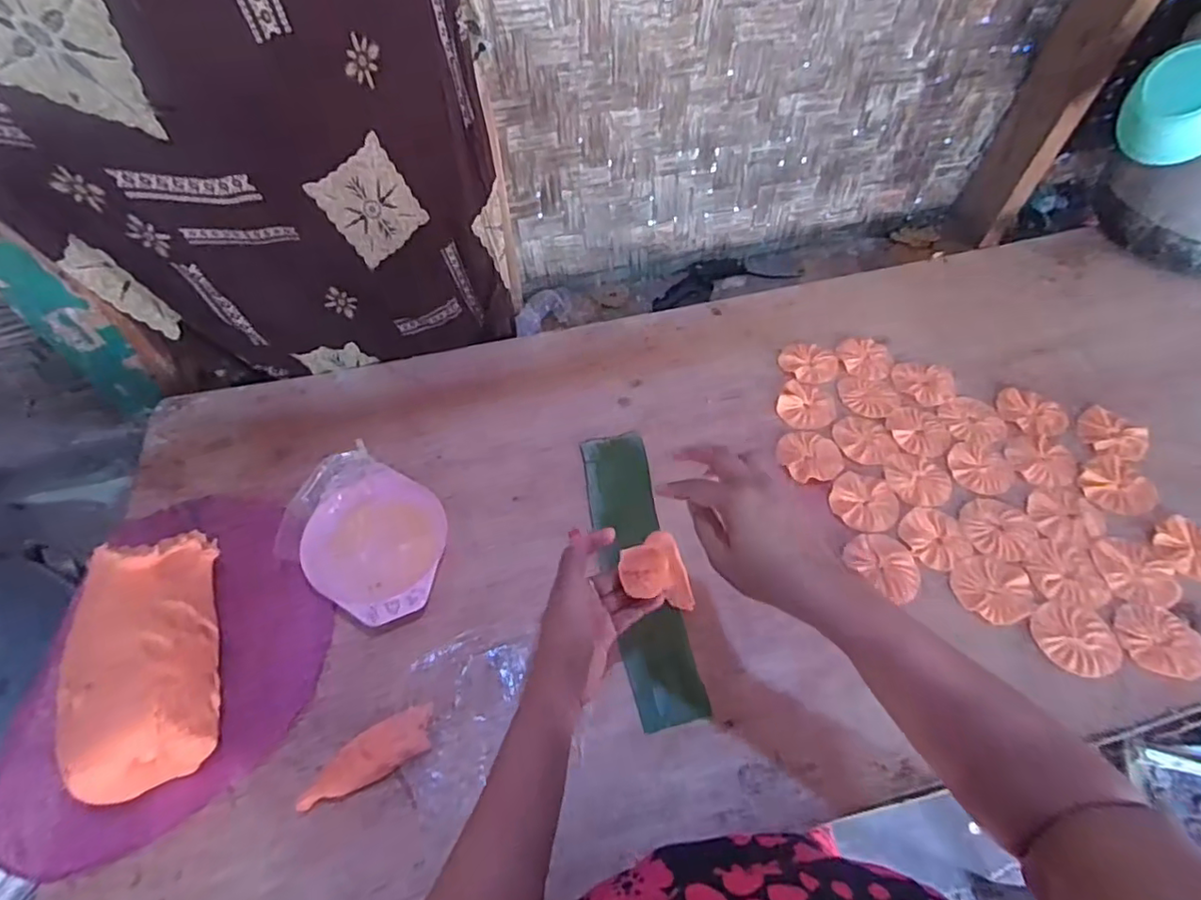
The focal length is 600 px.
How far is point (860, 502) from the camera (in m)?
0.68
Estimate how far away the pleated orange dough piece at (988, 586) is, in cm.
62.4
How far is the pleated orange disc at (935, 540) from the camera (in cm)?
65.9
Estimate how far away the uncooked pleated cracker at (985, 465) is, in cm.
70.9
